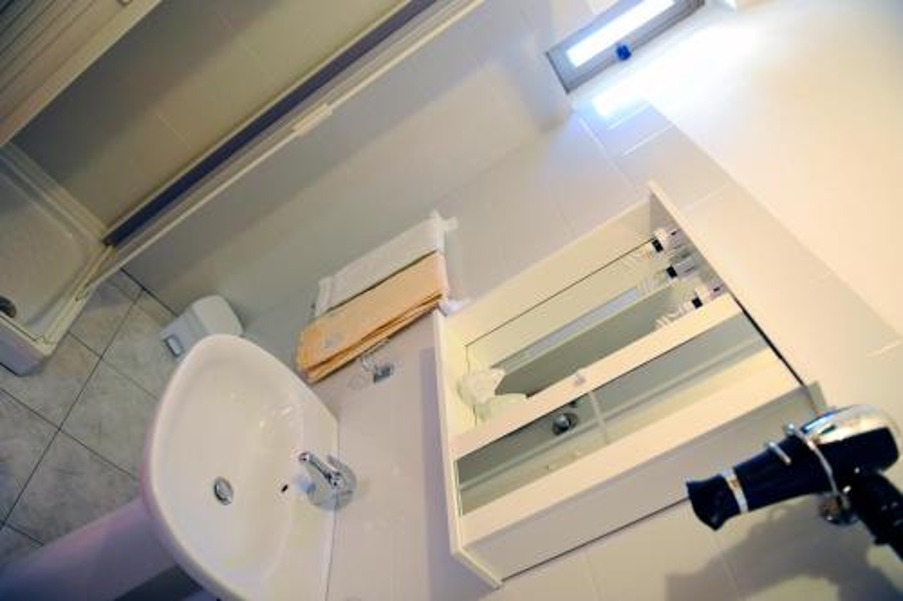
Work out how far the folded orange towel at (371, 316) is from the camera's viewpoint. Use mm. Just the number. 1719
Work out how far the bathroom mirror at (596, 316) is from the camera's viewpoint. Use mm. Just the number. 1208
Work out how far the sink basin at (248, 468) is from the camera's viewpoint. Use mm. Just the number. 1152
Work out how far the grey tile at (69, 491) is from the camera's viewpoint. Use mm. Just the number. 1594
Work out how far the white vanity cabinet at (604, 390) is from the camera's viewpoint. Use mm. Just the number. 986
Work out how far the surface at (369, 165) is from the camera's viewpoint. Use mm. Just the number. 2118
